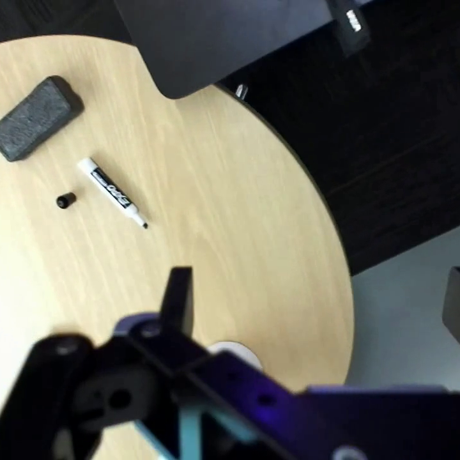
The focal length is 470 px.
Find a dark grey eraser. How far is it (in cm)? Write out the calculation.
Position in the image: (36, 119)
Edge pixels: (19, 102), (50, 136)
Span in the image = sqrt((50 - 19)^2 + (136 - 102)^2) = 46 px
Physical span: about 5.5 cm
Distance from the camera = focal length * physical span / span in the image = 470 * 5.5 / 46 = 56.2 cm
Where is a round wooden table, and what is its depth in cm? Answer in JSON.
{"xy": [239, 192], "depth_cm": 59.2}
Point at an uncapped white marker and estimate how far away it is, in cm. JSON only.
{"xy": [113, 192], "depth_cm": 61.2}
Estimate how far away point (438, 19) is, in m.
1.104
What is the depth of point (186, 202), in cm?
61.0
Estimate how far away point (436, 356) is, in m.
0.772
